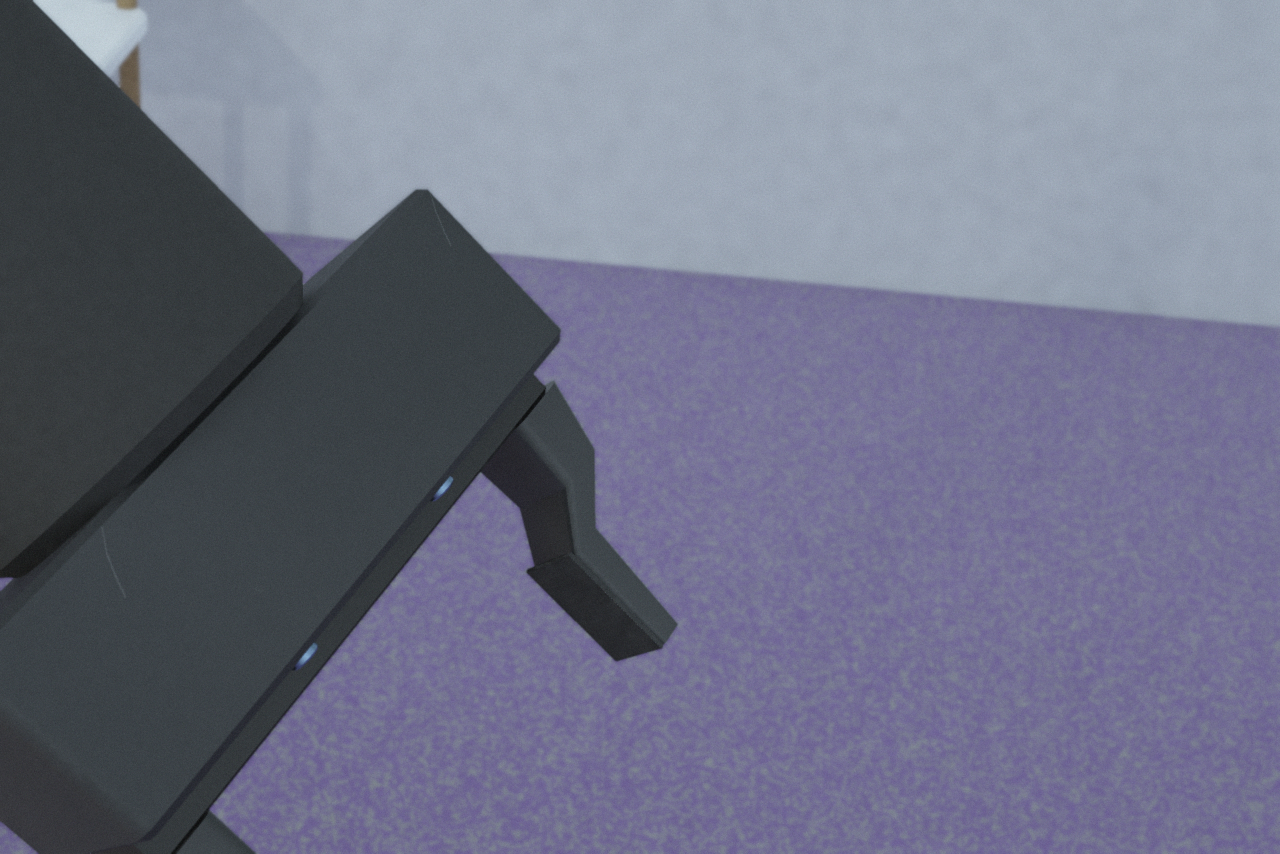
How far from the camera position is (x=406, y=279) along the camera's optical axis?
0.248m

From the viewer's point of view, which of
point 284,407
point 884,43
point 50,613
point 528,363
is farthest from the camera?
point 884,43

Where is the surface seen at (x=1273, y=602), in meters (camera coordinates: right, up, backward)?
(0.809, -0.224, -2.107)

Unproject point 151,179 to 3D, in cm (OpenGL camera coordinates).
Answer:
(-6.6, 3.3, -22.2)

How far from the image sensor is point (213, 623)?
0.711 ft

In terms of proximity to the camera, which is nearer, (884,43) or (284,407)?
(284,407)

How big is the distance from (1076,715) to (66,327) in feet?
5.814

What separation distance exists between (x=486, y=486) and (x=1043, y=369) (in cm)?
99.1

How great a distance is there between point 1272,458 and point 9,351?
8.093 feet

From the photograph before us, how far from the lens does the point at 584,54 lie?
2617mm

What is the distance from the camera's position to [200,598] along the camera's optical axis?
217 mm

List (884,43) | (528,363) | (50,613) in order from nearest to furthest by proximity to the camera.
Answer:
(50,613), (528,363), (884,43)

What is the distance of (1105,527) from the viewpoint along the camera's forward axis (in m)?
2.222

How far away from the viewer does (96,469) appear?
0.212 metres

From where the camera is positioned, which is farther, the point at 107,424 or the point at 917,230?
the point at 917,230

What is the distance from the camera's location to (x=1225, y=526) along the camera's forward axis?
7.420 feet

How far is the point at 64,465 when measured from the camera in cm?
21.1

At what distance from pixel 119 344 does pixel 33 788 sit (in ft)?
0.192

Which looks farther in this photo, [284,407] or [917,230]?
[917,230]

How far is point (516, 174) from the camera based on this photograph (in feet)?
8.901

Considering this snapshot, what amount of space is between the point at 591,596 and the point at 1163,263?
2.723 m

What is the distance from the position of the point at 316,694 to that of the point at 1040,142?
1583 mm

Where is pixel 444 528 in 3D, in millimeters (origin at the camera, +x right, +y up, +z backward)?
(-242, -125, -2038)
